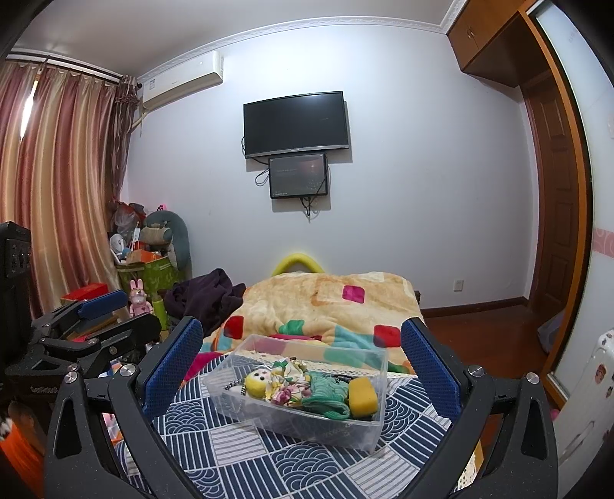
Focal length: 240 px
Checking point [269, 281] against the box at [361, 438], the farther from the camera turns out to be point [269, 281].
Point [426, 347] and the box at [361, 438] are 228 mm apart.
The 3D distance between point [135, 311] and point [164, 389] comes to 1225 mm.
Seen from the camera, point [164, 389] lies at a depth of 74 mm.
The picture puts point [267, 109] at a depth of 1428 mm.
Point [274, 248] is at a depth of 1722 mm.
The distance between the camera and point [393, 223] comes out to 1547 mm.
